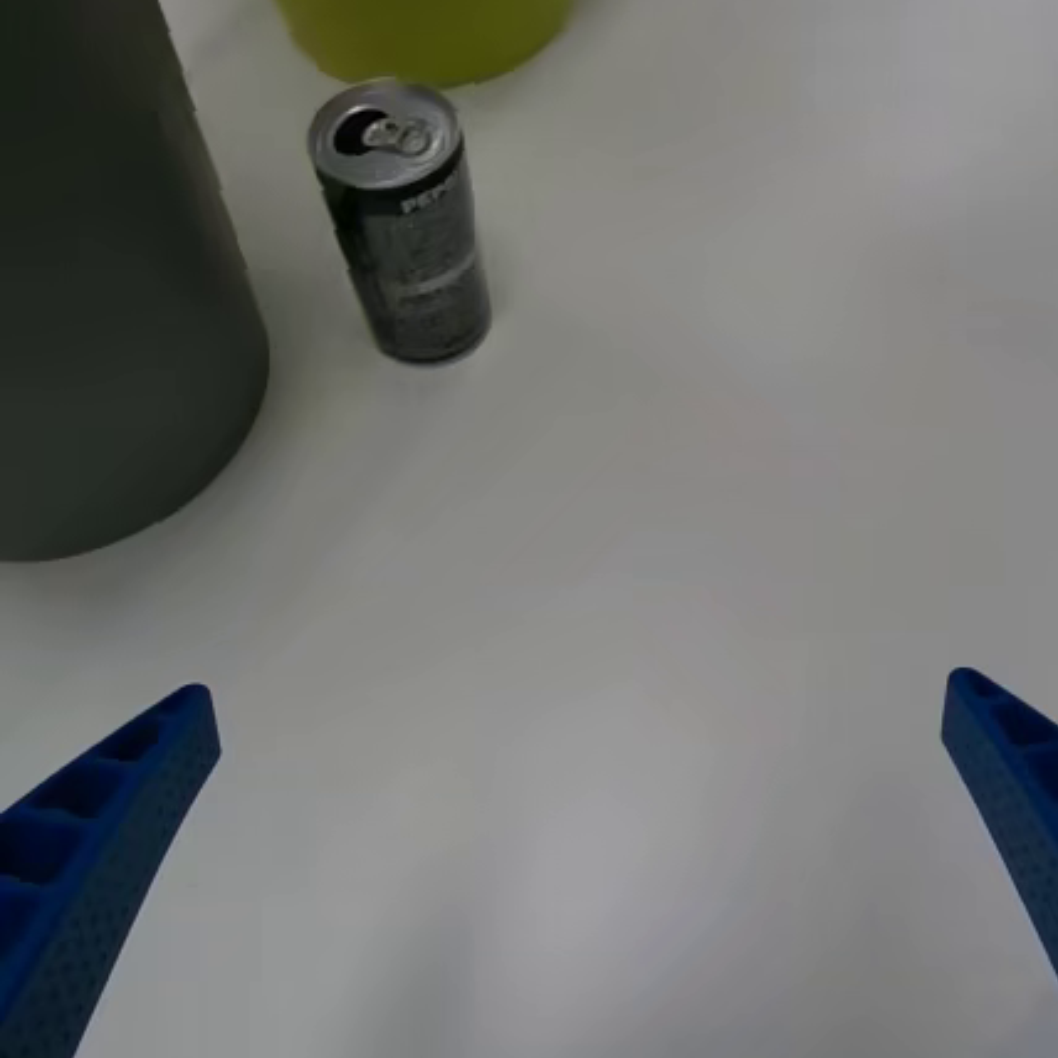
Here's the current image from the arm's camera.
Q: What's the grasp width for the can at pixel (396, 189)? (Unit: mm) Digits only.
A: 51
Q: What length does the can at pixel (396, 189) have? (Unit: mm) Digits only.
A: 112
